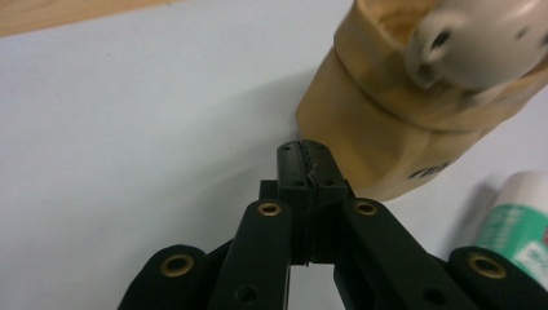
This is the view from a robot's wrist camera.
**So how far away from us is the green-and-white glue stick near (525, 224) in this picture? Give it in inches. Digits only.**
4.5

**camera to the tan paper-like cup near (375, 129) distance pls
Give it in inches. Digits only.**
3.9

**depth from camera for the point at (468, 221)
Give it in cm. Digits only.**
13.6

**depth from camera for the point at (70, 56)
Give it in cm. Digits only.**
16.8

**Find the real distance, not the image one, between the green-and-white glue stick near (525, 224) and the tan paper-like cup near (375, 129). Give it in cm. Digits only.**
7.8

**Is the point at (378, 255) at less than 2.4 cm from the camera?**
No

